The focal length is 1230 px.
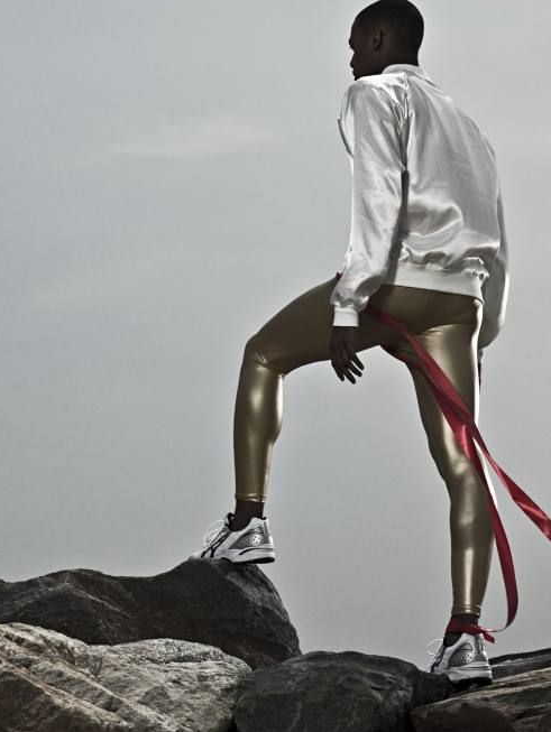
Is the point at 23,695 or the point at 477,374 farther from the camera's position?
the point at 477,374

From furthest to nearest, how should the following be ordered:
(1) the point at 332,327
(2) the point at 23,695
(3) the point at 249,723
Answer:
1. (1) the point at 332,327
2. (3) the point at 249,723
3. (2) the point at 23,695

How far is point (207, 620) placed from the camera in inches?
188

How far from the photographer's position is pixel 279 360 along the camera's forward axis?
15.5ft

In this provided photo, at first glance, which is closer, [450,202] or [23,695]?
[23,695]

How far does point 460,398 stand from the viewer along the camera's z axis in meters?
4.52

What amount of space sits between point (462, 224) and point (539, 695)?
171 cm

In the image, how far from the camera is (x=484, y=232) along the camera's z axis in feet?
15.2

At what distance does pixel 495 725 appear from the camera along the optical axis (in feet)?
12.1

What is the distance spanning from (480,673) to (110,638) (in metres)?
1.30

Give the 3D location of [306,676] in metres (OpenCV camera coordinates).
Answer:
(0.09, 0.94, 3.81)

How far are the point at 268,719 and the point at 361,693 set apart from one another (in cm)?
29

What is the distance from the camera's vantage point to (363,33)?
4.90 meters

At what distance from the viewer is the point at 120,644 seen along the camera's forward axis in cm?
432

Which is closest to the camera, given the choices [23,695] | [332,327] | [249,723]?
[23,695]

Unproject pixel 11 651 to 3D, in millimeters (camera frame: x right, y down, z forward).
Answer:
(-728, 788, 3419)

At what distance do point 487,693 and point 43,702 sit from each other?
1387 mm

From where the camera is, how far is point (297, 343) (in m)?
4.65

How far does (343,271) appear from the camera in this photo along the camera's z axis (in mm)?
4406

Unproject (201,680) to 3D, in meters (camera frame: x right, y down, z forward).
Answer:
(-0.23, 0.97, 3.86)

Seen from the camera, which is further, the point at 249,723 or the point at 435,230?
the point at 435,230

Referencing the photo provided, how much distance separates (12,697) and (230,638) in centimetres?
170

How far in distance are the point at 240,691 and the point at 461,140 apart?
7.22 feet
